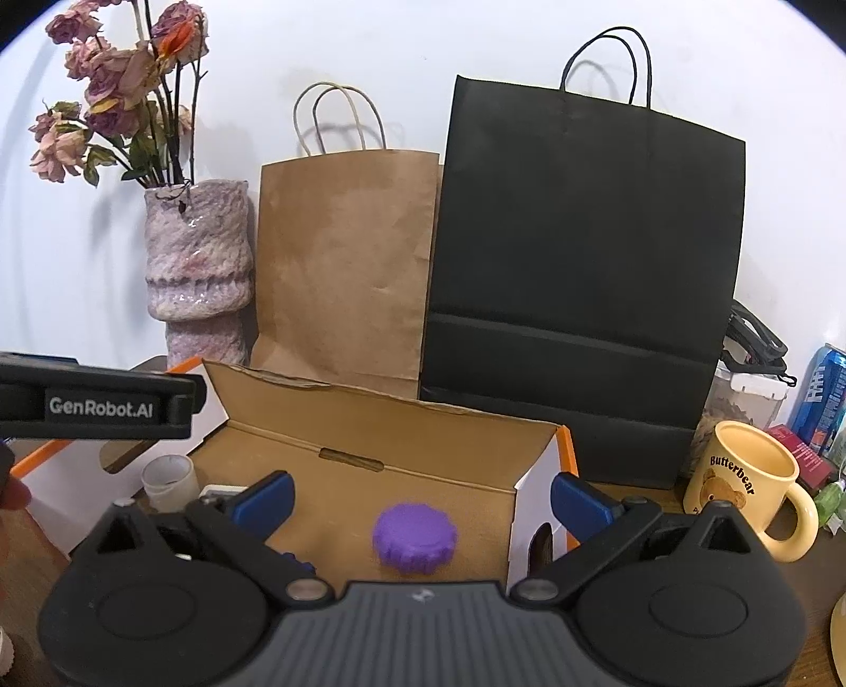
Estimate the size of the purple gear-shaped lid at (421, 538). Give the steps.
True size: about 5.3 cm
Endpoints: (372, 536), (456, 540)
Size in pixels = sqrt((456 - 372)^2 + (540 - 536)^2) = 84 px
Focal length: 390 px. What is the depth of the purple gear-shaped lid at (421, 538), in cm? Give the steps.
Depth = focal length * true size / size in pixels = 390 * 5.3 / 84 = 24.6 cm
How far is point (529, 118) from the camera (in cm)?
24.1
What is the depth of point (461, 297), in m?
0.300
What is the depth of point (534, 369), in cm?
30.7
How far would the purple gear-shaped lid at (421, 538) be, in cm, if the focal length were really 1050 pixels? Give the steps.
Depth = focal length * true size / size in pixels = 1050 * 5.3 / 84 = 66.2 cm
